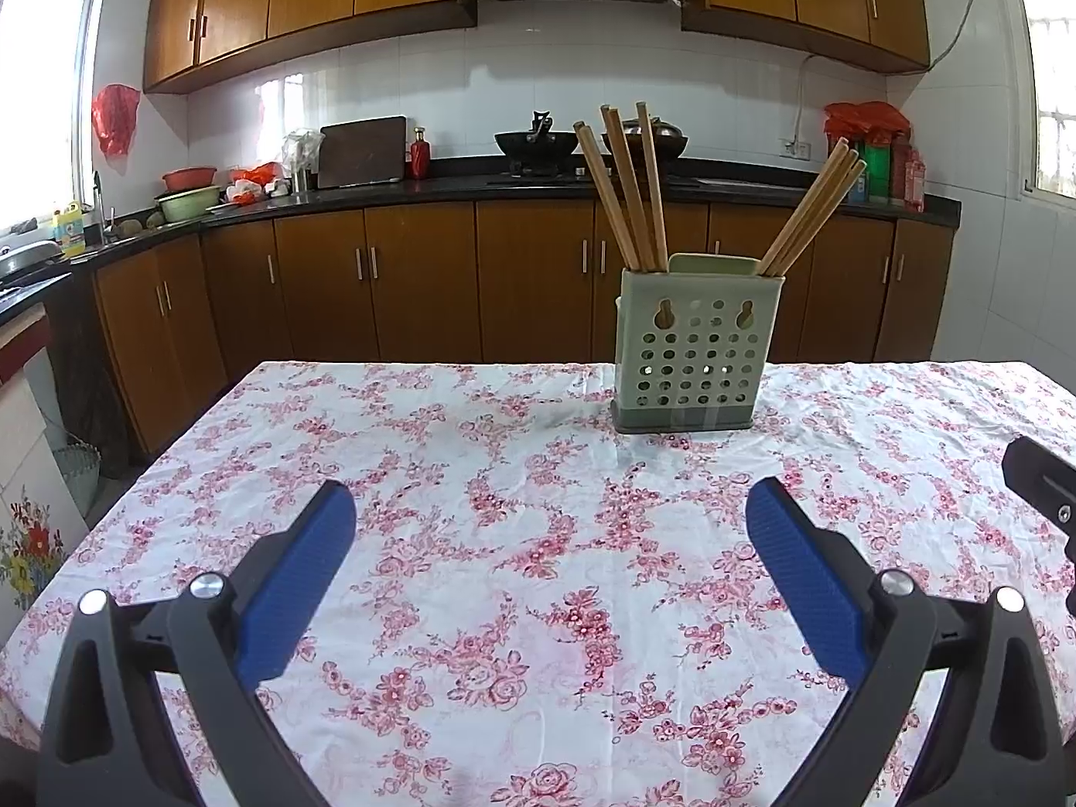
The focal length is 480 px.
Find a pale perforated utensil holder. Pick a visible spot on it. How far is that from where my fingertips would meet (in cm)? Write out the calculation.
Where the fingertips would meet: pixel (551, 478), depth ≈ 13.1 cm
Pale perforated utensil holder: pixel (695, 329), depth ≈ 36.7 cm
Ahead = object depth − fingertip depth = 36.7 − 13.1 = 23.6 cm
Right of the fingertips ≈ 11.3 cm
Down from the fingertips ≈ -5.5 cm
Straight-line distance = √(ahead² + right² + down²) = √(23.6² + 11.3² + (-5.5)²) = 26.7 cm
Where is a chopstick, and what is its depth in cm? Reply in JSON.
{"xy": [613, 213], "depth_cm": 31.6}
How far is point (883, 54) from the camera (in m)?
1.384
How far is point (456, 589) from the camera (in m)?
0.248
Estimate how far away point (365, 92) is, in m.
1.791
